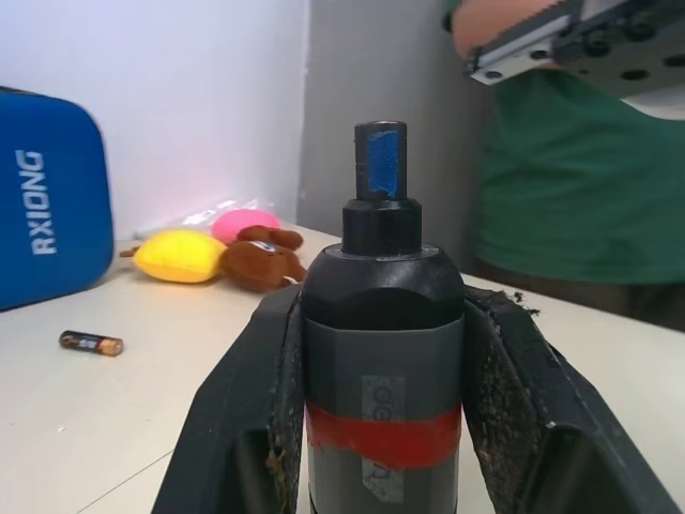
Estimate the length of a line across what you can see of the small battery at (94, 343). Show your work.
Real size: about 5.4 cm
Opposite edges: (59, 338), (122, 348)
Size in the image = sqrt((122 - 59)^2 + (348 - 338)^2) = 64 px
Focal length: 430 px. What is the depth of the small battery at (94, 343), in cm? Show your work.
Depth = focal length * real size / size in the image = 430 * 5.4 / 64 = 36.3 cm
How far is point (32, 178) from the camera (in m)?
0.384
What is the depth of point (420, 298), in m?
0.074
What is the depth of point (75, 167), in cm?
41.3
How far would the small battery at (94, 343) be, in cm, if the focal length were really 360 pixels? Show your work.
Depth = focal length * real size / size in the image = 360 * 5.4 / 64 = 30.4 cm
